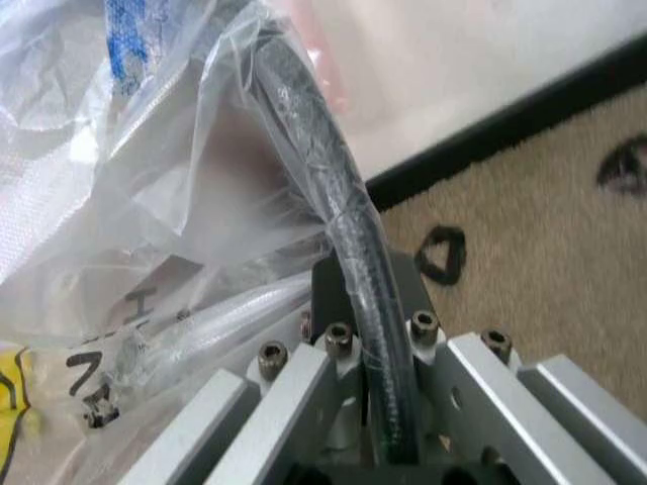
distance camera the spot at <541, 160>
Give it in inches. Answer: 15.6
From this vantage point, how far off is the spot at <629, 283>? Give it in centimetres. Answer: 30.3
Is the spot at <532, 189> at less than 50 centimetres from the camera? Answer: yes
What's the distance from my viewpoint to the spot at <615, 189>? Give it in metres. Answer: 0.343
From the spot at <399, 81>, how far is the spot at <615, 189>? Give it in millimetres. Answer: 243
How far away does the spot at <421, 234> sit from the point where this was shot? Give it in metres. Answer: 0.434
